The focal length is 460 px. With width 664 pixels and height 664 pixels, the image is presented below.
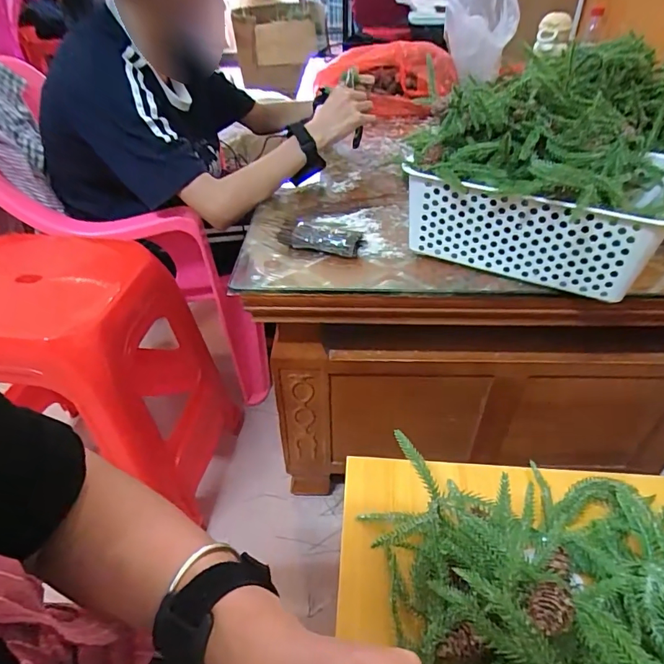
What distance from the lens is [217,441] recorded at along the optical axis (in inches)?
41.63

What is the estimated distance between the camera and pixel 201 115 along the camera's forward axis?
3.365ft

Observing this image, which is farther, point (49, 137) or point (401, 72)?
point (401, 72)

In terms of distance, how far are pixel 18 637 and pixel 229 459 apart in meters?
0.889

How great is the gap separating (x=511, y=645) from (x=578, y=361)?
1.795 feet

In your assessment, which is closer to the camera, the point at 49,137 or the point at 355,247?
the point at 355,247

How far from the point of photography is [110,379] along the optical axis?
67.9cm

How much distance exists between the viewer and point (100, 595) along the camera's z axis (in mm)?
257

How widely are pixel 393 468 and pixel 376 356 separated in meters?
0.295

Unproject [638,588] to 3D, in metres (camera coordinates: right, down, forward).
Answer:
(0.185, 0.155, 0.267)

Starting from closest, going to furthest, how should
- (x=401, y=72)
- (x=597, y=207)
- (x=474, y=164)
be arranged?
(x=597, y=207)
(x=474, y=164)
(x=401, y=72)

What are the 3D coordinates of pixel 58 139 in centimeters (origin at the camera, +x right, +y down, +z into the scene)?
(-50.8, -35.6, 88.5)

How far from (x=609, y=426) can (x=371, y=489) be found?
572 millimetres

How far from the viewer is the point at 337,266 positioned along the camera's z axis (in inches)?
24.86

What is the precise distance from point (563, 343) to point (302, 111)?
749mm

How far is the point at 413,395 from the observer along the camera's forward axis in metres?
0.743

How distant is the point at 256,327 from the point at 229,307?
0.250 ft

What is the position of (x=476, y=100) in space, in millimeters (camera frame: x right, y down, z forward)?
(171, -274, 562)

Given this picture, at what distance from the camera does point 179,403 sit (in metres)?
1.060

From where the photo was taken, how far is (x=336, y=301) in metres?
0.592

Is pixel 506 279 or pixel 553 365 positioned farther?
pixel 553 365

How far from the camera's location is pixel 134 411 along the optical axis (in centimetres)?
71.0

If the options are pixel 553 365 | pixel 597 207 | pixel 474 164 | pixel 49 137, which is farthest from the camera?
pixel 49 137
